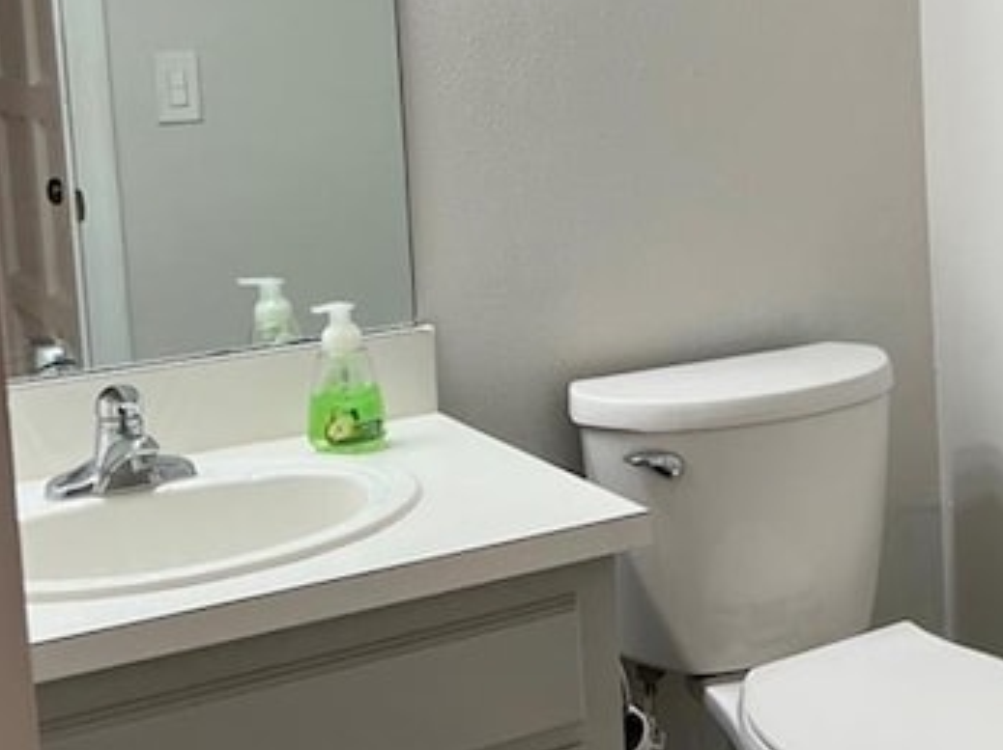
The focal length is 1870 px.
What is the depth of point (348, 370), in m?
2.010
